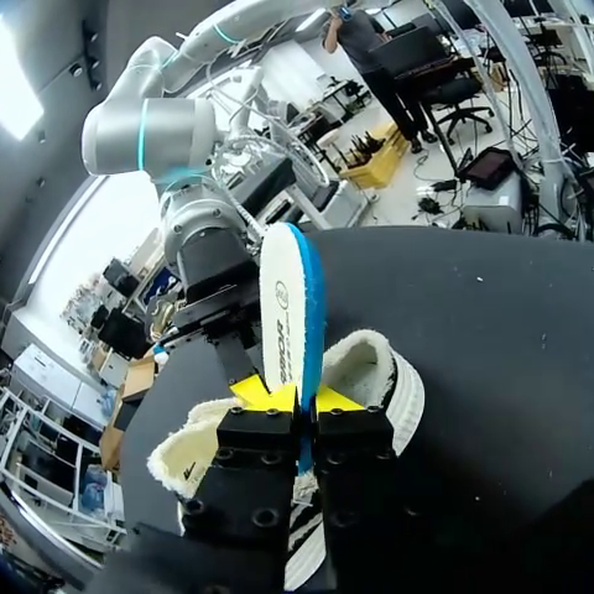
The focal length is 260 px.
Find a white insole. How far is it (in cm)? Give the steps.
Position in the image: (282, 311)
Endpoints: (289, 222), (296, 391)
Apparent size = √((296 - 289)² + (391 - 222)²) = 169 px
Actual size ≈ 7.0 cm
Depth = focal length · actual size / apparent size = 260 · 7.0 / 169 = 10.8 cm
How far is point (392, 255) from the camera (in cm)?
26.6
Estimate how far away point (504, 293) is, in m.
0.156
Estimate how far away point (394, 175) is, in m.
2.006
